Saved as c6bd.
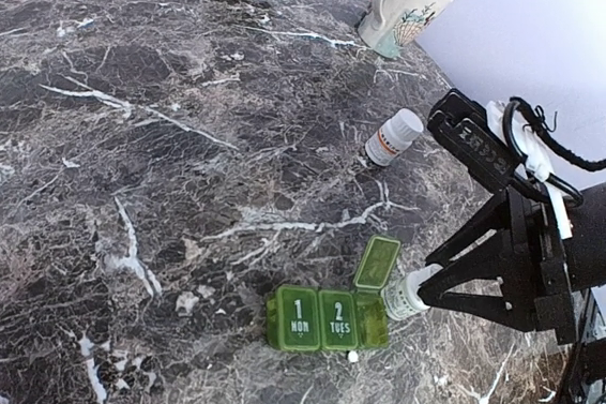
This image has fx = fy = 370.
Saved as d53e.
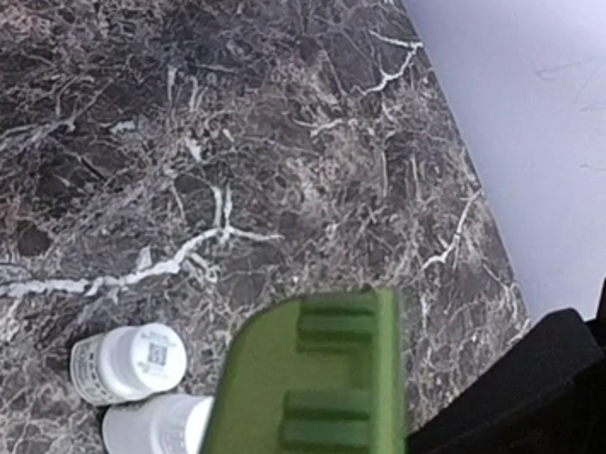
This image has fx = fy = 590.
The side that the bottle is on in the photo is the left.
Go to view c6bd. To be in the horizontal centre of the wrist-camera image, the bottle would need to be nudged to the left.
